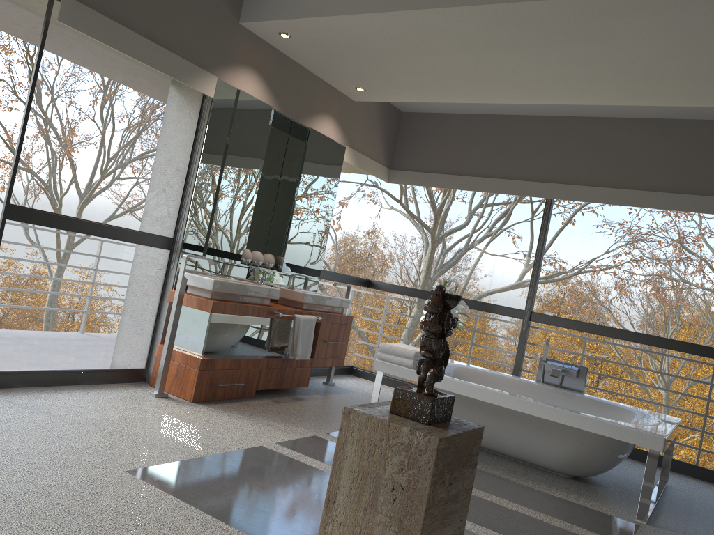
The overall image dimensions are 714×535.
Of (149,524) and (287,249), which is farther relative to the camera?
(287,249)

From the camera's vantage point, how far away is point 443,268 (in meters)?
19.8

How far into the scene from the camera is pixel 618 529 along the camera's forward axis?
3.35 meters

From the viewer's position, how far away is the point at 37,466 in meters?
2.62

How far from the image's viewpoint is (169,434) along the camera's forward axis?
3426mm

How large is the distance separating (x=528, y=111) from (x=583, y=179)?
871 mm

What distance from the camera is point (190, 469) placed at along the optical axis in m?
2.94

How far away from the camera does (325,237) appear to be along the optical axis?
6.04m

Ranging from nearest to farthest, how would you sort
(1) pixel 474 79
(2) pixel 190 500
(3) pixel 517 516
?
1. (2) pixel 190 500
2. (3) pixel 517 516
3. (1) pixel 474 79

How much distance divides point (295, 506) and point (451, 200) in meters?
16.8

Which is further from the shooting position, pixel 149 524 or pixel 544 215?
pixel 544 215

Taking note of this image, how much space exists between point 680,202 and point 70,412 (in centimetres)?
498

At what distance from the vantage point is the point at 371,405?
5.81 feet

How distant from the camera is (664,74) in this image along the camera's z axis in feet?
13.5

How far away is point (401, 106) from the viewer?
6.72 metres

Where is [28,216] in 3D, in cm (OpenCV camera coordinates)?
(-193, -26, 364)

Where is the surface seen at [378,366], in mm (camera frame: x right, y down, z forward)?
(156, 771, 4549)

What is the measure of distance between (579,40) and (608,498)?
2893mm

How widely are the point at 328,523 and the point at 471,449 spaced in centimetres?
44

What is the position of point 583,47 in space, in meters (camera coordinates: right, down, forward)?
(1.45, -1.36, 3.94)

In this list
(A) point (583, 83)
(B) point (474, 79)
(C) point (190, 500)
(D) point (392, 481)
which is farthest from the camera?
(B) point (474, 79)

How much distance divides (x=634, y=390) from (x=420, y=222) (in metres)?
40.5

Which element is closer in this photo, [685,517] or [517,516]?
[517,516]
